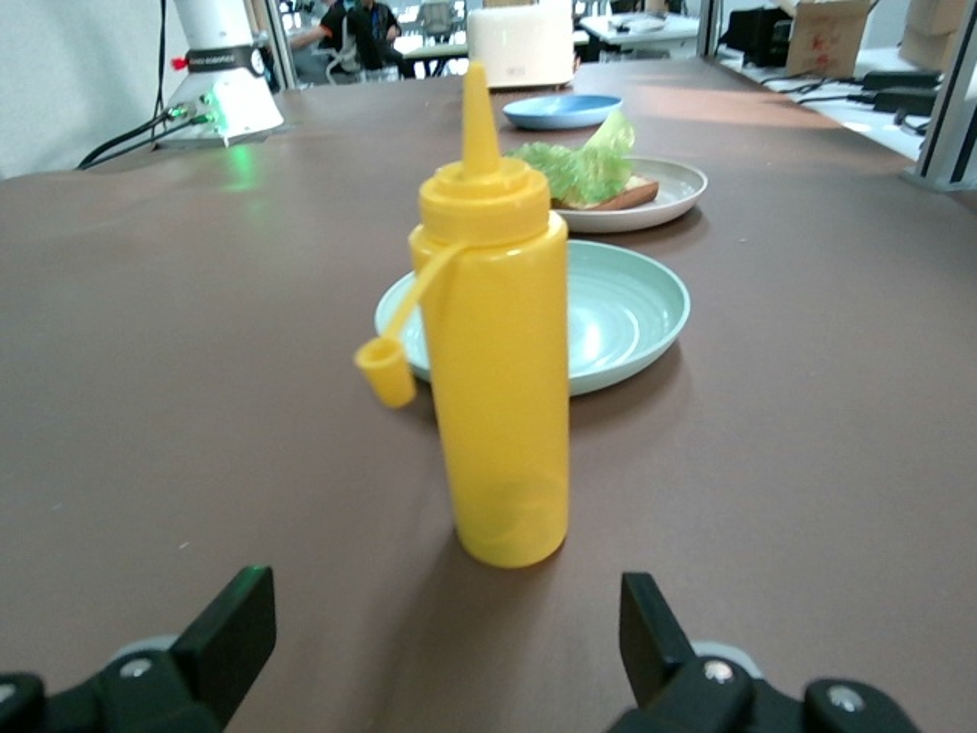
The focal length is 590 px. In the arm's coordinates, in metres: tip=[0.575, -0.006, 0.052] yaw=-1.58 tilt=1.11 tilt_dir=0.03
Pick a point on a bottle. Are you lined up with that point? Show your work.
Bottle: pixel (486, 240)
Spot straight below the gripper: (476, 693)
Gap right in the picture ≈ 0.018 m
Gap up in the picture ≈ 0.048 m
Picture right, in the arm's axes = (cos(yaw), sin(yaw)) = (cos(-1.58), sin(-1.58)) = (-0.009, -1.000)
Picture up, in the arm's axes = (-sin(yaw), cos(yaw)) = (1.000, -0.009)
Move = gap right × picture right + gap up × picture up = 0.018 × (-0.009, -1.000) + 0.048 × (1.000, -0.009) = (0.048, -0.018) m
New position = tip + move = (0.575, -0.006) + (0.048, -0.018) = (0.623, -0.024) m
Distance to move = √(0.048² + (-0.018)²) = 0.051 m
Lined up (within 0.02 m)? 0.051 ≥ 0.02, so no
